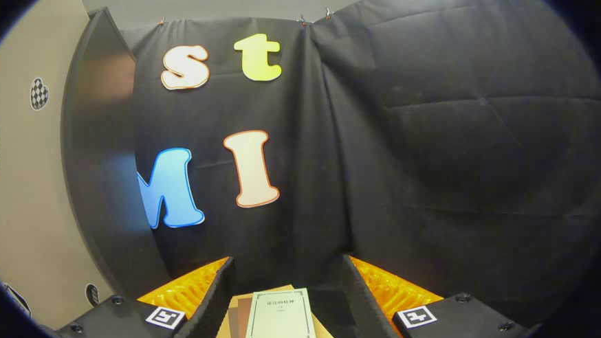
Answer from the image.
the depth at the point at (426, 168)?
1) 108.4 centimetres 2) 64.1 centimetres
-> 2
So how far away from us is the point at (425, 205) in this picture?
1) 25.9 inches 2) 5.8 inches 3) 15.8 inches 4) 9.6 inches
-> 1
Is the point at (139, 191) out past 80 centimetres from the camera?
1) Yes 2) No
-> 2
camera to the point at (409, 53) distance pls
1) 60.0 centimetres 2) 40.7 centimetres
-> 1
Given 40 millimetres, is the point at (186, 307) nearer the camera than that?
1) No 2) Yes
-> 1
